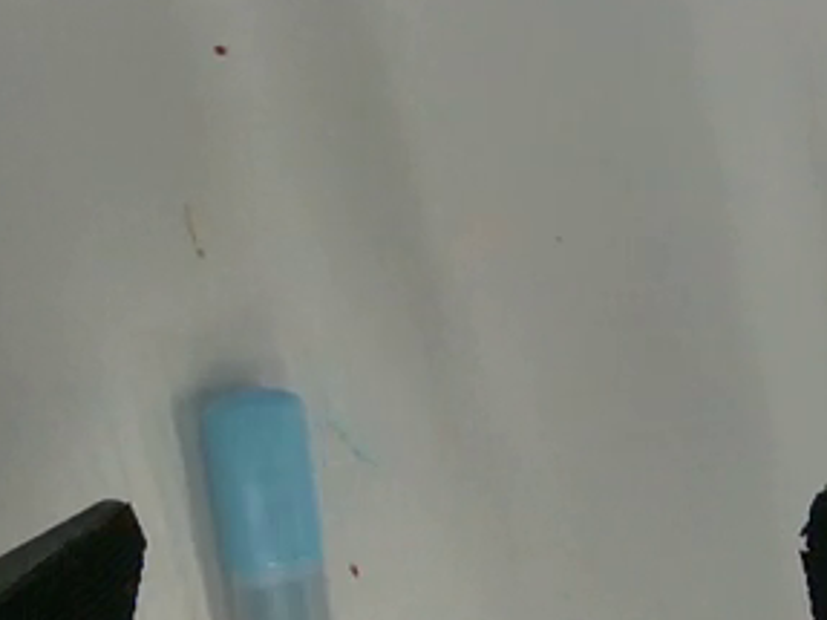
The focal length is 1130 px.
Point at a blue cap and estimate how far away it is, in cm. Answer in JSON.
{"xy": [260, 462], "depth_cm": 26.9}
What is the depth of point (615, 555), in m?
0.352
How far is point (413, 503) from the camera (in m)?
0.311
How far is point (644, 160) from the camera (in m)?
0.352
